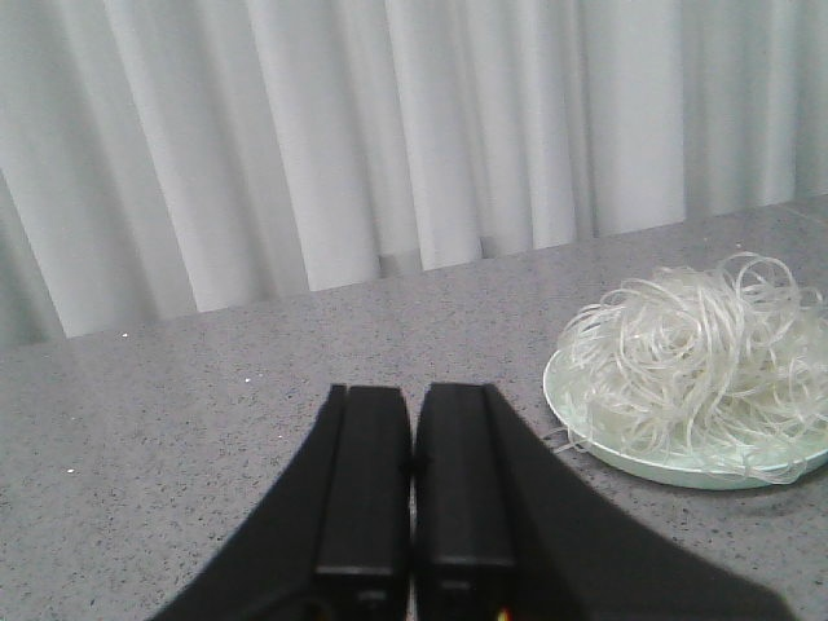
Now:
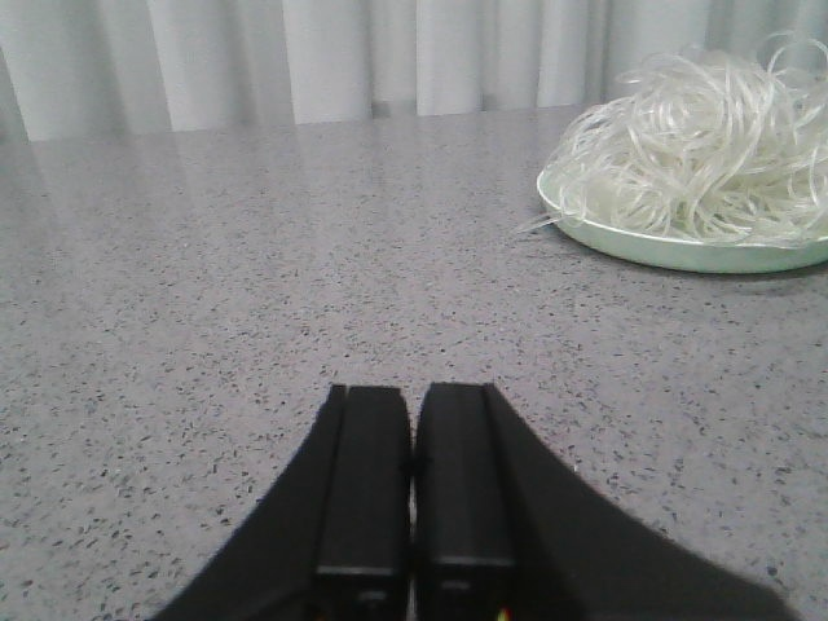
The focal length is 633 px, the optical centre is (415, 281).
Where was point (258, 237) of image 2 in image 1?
hidden
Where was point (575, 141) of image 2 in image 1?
[574, 348]
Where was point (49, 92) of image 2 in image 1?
[83, 294]
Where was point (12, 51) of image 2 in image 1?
[47, 264]
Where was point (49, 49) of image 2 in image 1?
[81, 257]
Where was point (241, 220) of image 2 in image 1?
[276, 440]
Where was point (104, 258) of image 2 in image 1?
[157, 506]
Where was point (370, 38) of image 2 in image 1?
[372, 206]
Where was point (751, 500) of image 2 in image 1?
out of view
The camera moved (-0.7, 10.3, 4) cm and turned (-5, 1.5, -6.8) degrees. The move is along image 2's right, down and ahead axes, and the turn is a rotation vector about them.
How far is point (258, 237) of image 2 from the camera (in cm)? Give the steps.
In image 1: hidden, so can't triangulate
Estimated depth ~ 40.0 cm
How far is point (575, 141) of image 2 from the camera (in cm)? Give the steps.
In image 1: (574, 348)
Lens distortion: small
Corrected for the turn = (574, 348) rotated by (5, -1.5, 6.8) degrees = (550, 310)
Parallax in y = 310 - 141 = 169 px
Pixels from centre = 310 - 281 = 29 px
Depth = (focal length * move down - pixels from centre * move ahead) / parallax = (633 * 10.3 - 29 * 4) / 169 = (6519.9 - 116) / 169 = 6403.9 / 169 = 37.9 cm
